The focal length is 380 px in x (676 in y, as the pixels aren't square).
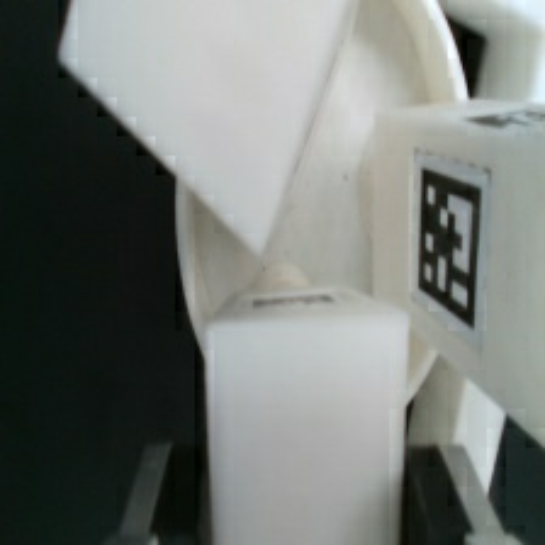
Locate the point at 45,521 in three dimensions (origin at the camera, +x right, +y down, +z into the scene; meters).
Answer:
(-0.099, 0.061, 0.164)

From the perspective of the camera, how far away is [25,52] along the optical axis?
137mm

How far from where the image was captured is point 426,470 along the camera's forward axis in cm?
7.5

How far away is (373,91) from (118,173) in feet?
0.324

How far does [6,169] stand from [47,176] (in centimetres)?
1.4

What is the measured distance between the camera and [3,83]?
137 millimetres

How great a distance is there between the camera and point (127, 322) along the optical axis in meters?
0.156

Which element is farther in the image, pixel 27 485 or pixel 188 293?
pixel 27 485

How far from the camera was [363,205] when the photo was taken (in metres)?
0.151

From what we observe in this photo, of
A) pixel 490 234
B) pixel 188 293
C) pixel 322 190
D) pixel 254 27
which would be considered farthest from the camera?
pixel 322 190

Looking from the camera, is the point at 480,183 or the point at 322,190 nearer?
the point at 480,183

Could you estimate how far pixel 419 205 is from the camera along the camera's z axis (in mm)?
109

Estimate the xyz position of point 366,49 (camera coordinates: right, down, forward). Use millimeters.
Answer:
(33, -46, 143)

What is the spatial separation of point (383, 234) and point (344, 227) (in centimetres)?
2.7

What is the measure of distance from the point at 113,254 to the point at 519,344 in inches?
5.33

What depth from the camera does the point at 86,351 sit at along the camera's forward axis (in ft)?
0.511

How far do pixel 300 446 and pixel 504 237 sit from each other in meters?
0.053

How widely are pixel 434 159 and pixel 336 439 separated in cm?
5.7

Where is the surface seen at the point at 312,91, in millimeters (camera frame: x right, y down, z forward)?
(6, -16, 61)

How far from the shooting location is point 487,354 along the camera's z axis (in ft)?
0.293

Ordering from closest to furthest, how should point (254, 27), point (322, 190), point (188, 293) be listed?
point (254, 27), point (188, 293), point (322, 190)

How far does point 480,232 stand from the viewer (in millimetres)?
90

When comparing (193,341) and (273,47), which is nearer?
(273,47)
